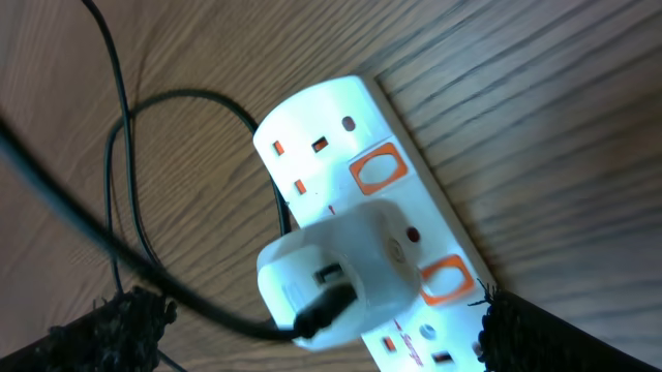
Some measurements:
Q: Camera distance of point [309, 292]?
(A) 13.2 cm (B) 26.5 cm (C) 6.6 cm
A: (A) 13.2 cm
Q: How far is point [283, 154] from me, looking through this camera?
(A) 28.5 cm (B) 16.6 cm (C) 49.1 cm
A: (B) 16.6 cm
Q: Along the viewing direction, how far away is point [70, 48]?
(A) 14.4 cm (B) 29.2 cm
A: (B) 29.2 cm
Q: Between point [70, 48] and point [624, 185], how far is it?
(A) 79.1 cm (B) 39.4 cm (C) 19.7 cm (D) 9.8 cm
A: (B) 39.4 cm
